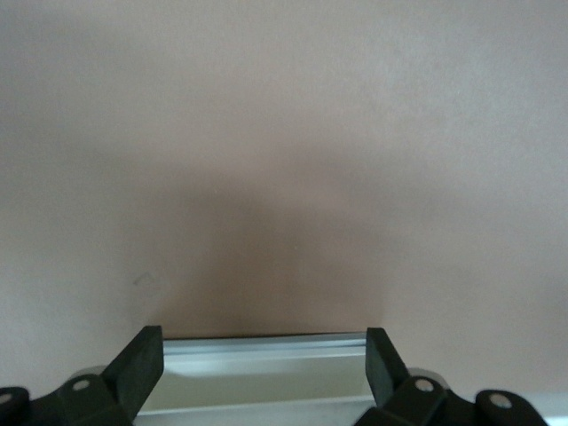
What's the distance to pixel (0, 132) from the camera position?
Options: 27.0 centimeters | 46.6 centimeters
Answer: 27.0 centimeters
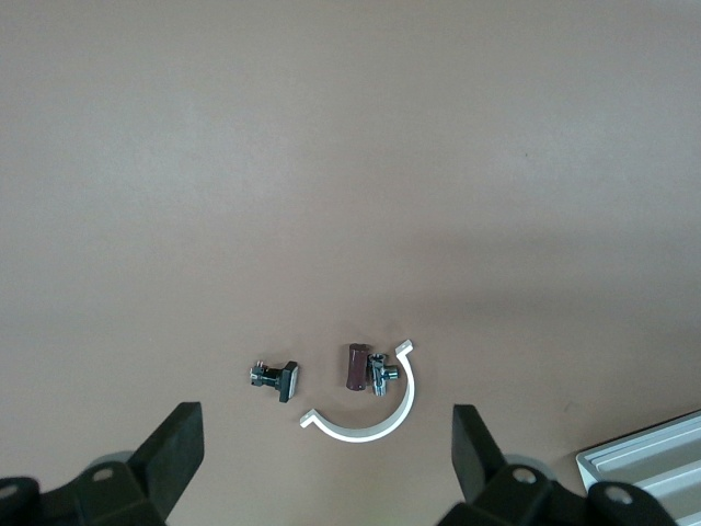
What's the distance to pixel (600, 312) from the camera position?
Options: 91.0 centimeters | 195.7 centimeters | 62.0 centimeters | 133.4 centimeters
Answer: 62.0 centimeters
